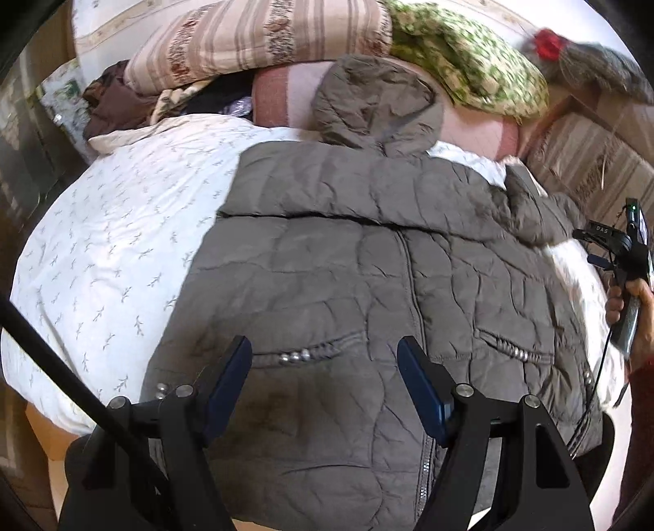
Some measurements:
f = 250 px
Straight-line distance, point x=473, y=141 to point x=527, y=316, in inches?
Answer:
22.3 in
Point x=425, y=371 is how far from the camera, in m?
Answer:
0.082 m
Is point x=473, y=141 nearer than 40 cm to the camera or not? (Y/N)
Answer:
N
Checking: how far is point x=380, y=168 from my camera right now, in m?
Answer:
0.362 m
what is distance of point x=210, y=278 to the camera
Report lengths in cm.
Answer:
25.0 cm
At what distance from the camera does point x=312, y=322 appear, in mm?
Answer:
226 mm
